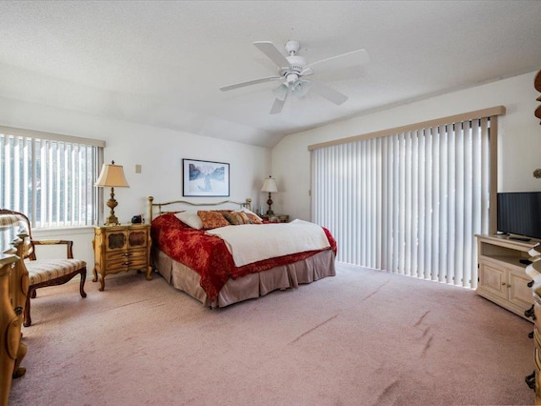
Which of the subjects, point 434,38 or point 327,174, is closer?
point 434,38

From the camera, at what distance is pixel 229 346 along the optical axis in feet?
6.89

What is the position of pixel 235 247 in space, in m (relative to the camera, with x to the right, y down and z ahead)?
(-0.40, 0.50, 2.91)

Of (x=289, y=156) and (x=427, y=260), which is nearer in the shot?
(x=427, y=260)

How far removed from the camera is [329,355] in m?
2.00

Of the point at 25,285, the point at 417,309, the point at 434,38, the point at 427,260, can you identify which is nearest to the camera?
the point at 25,285

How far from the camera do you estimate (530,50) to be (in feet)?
8.77

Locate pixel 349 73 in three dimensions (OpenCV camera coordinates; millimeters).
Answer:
(916, -1517, 3062)

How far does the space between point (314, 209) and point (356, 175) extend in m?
1.12

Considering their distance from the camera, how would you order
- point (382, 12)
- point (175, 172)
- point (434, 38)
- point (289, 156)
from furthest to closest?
point (289, 156), point (175, 172), point (434, 38), point (382, 12)

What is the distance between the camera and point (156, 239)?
4010 mm

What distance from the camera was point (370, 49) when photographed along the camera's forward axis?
2.57 m

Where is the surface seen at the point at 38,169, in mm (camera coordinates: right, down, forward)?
(-3184, -462, 3401)

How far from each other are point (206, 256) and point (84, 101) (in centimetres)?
291

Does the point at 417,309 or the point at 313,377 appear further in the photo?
the point at 417,309

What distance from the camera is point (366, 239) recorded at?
465 centimetres

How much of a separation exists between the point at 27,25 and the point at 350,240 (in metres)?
5.00

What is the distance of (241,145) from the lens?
574 cm

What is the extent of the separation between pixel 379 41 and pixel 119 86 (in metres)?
3.12

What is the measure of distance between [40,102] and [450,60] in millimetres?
5069

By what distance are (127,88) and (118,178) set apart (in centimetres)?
123

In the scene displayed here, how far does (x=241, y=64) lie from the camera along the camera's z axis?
2771mm

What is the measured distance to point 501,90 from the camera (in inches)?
129
